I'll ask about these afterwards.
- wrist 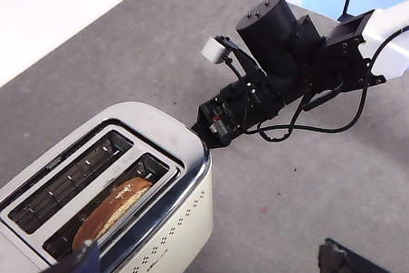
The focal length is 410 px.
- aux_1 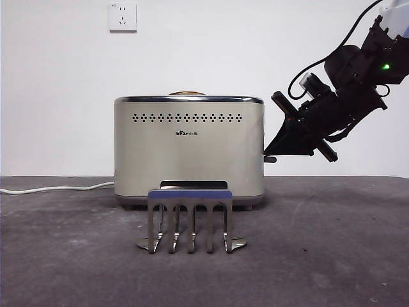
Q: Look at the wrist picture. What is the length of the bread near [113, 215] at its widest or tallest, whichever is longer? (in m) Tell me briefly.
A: around 0.096 m
